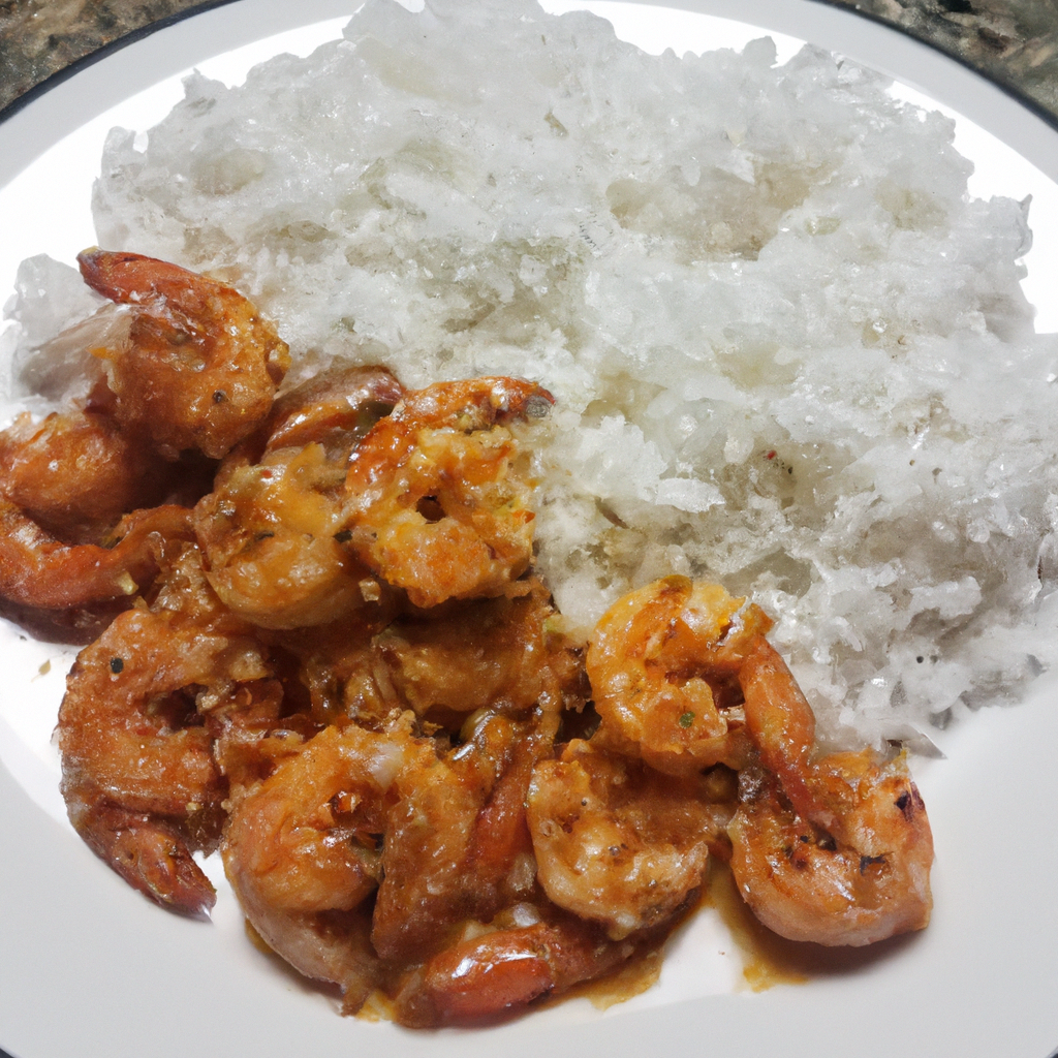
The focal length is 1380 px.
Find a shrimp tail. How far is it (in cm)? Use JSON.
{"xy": [504, 972], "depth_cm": 27.3}
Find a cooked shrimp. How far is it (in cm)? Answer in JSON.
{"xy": [151, 737], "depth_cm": 29.5}
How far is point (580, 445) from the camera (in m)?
0.313
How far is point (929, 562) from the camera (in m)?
0.308
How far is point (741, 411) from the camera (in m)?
0.314
